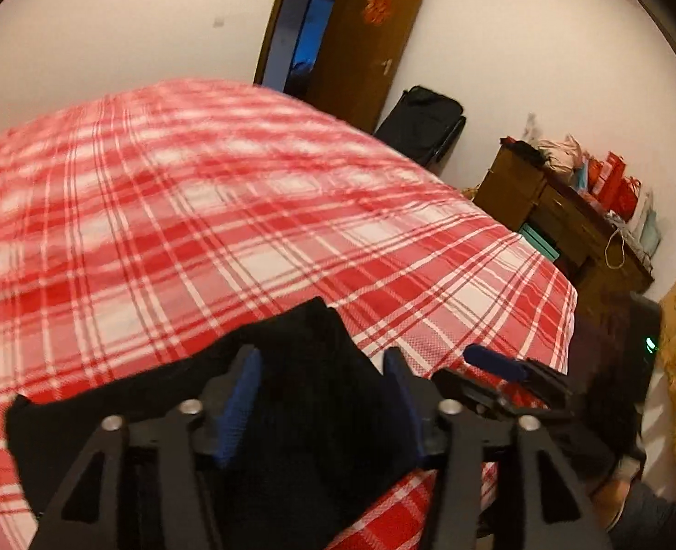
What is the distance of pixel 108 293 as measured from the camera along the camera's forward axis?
0.667 ft

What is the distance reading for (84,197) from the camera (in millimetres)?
276

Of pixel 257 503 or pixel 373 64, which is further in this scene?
pixel 373 64

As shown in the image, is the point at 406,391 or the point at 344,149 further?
the point at 344,149

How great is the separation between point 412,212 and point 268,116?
53.9 centimetres

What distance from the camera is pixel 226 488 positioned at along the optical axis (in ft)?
0.413

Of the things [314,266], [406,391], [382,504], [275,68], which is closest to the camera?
[406,391]

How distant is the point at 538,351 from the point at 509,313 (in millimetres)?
61

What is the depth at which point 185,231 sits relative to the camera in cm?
29.1

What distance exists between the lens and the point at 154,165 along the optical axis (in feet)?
1.223

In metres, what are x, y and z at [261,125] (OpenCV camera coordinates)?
(-0.188, -0.381, 0.625)

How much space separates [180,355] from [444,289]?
281 millimetres

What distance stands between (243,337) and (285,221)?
7.39 inches

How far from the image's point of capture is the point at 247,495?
0.416 feet

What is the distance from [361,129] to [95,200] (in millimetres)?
2385

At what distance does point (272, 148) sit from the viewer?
525mm

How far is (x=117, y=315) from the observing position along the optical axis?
194mm

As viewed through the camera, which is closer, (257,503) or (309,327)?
(257,503)

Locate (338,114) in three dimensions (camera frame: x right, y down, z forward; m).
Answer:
(0.022, -1.525, 2.371)

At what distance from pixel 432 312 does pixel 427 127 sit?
1991 millimetres

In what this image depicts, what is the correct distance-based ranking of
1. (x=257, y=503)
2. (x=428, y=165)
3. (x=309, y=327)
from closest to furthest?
(x=257, y=503), (x=309, y=327), (x=428, y=165)

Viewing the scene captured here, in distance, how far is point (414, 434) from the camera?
0.073 metres

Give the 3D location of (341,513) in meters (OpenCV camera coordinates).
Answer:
(0.006, 0.153, 0.133)
